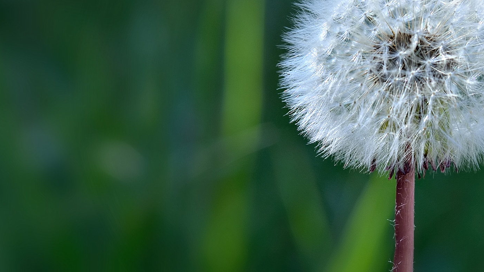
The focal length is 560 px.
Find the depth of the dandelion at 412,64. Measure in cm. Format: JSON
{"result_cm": 9.1}

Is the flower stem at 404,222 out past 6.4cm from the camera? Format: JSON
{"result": true}

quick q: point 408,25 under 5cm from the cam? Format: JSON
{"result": false}

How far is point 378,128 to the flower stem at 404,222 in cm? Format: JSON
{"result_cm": 1.6}

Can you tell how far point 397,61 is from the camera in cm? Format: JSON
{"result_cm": 9.1}

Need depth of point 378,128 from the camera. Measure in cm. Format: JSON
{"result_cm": 9.1}

